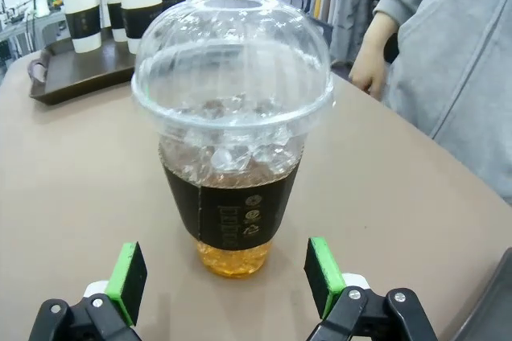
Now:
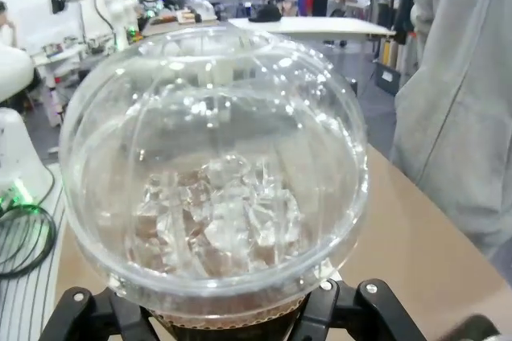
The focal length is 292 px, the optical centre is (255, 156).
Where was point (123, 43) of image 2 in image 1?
[44, 7]
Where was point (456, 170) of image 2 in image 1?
[440, 89]
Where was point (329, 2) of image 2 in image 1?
out of view
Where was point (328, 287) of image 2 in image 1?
on the gripper
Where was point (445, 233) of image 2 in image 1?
[441, 160]
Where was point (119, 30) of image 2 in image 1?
out of view
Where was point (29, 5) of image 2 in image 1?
out of view
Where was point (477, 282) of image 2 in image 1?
[491, 213]
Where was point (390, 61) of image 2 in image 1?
[321, 15]
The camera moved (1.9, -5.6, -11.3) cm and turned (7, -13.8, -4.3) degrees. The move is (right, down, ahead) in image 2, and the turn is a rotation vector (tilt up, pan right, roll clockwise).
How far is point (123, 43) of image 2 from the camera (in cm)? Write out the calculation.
Same point in image 1: (44, 7)
Lens distortion: too large to triangulate
Depth: about 205.1 cm
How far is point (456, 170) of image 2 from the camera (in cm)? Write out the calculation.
Same point in image 1: (440, 89)
Lens distortion: too large to triangulate
Depth: about 40.2 cm
